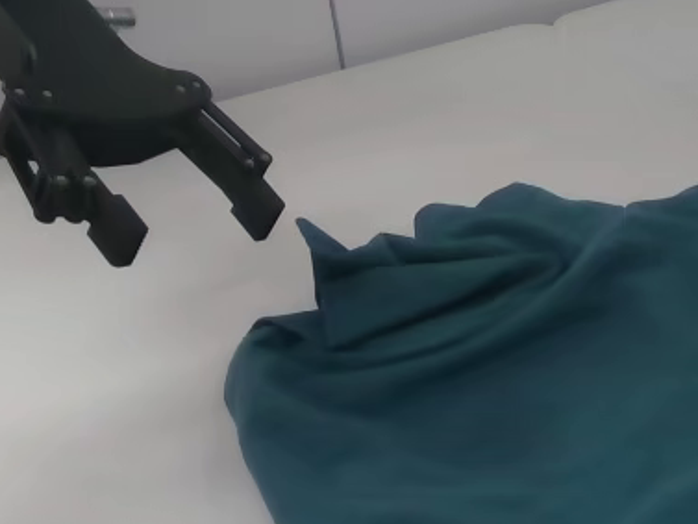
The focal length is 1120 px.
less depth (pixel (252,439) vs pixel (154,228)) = Pixel (252,439).
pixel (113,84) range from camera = 48 cm.
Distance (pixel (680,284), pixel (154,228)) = 32 cm.
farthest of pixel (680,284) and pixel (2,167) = Pixel (2,167).
